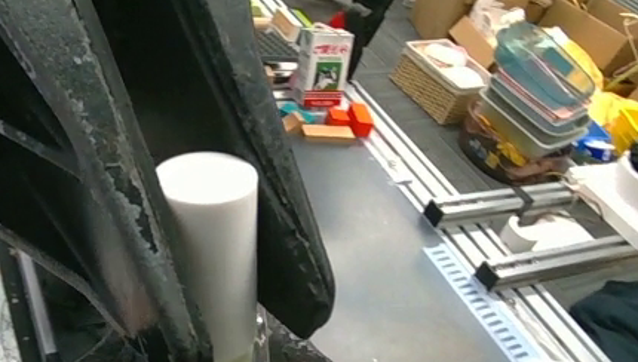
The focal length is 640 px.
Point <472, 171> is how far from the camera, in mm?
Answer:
approx. 2623 millimeters
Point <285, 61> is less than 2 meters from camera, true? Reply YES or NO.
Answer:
YES
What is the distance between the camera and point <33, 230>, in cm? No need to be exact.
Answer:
approx. 11 centimeters
